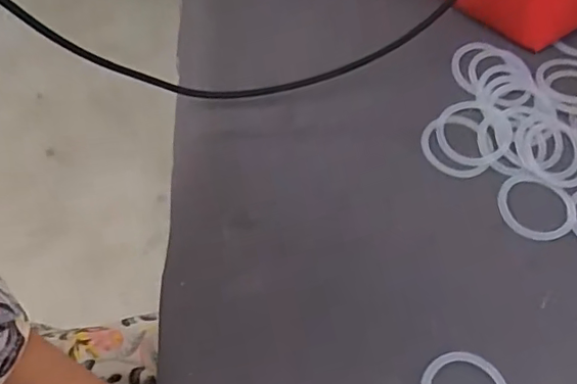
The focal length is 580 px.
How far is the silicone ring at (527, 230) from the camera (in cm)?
44.5
